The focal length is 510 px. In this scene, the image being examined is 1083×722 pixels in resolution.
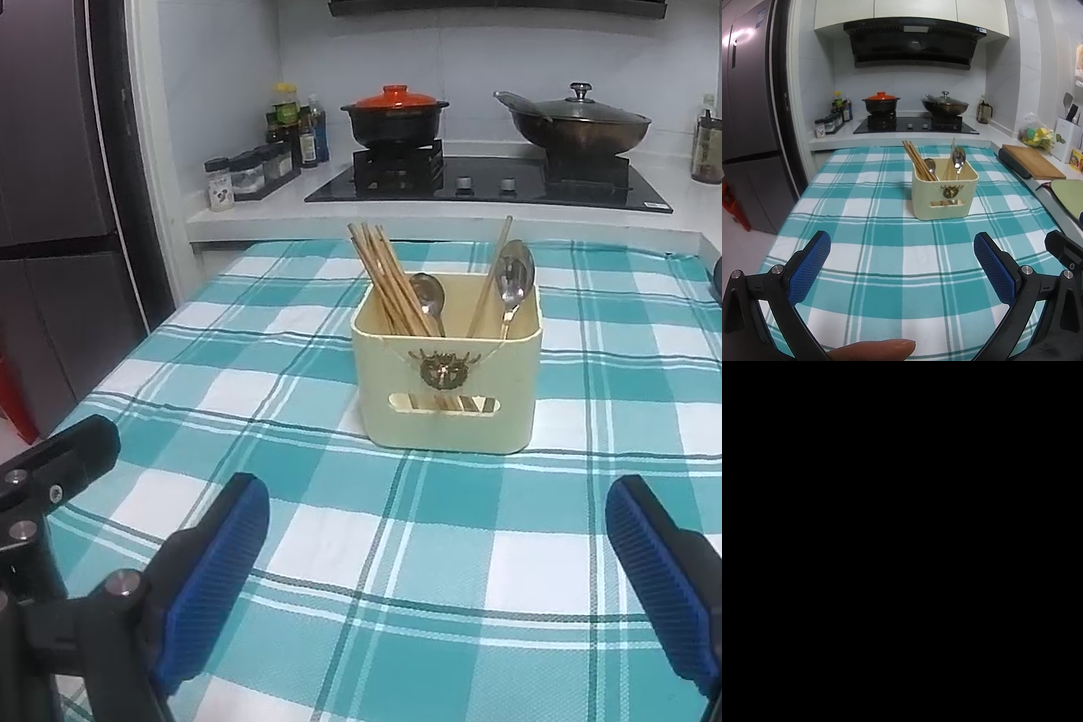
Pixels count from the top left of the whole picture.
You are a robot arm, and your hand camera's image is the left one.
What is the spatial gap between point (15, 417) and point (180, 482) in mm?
1657

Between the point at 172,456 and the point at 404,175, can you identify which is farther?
the point at 404,175

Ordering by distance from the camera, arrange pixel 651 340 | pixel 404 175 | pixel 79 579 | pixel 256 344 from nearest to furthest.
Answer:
pixel 79 579 < pixel 651 340 < pixel 256 344 < pixel 404 175

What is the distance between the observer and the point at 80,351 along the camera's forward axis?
1296 mm

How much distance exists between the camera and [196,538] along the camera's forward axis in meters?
0.100

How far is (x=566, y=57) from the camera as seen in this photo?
1.084 m

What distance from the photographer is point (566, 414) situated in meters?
0.480

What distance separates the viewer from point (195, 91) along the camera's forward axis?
0.966m

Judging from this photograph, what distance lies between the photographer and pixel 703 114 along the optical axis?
985 mm

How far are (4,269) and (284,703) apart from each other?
1.510 m

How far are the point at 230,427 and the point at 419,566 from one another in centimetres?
26.1

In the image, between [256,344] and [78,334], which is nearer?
[256,344]

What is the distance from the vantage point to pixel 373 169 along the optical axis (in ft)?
3.552

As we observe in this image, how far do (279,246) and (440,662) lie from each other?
0.815 metres

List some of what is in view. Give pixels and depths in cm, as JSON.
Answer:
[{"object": "cream utensil holder", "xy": [448, 382], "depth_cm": 41.3}, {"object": "teal checked tablecloth", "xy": [650, 395], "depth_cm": 48.0}]

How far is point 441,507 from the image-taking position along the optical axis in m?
0.409

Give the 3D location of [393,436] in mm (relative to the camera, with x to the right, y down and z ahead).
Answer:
(29, 70, 468)

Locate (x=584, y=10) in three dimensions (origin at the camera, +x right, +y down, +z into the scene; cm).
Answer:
(55.3, -92.2, 99.5)
